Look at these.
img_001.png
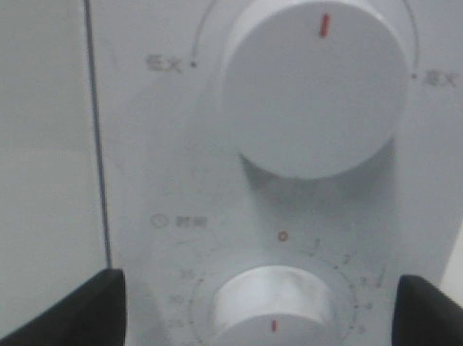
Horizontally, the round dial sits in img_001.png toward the right.
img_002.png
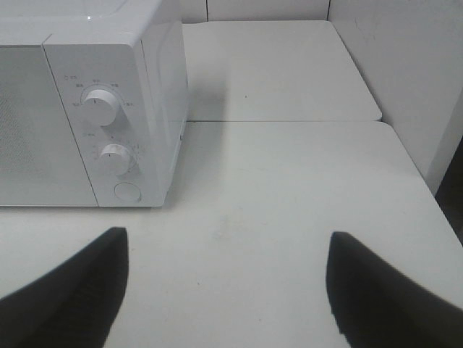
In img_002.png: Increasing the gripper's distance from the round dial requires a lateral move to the right.
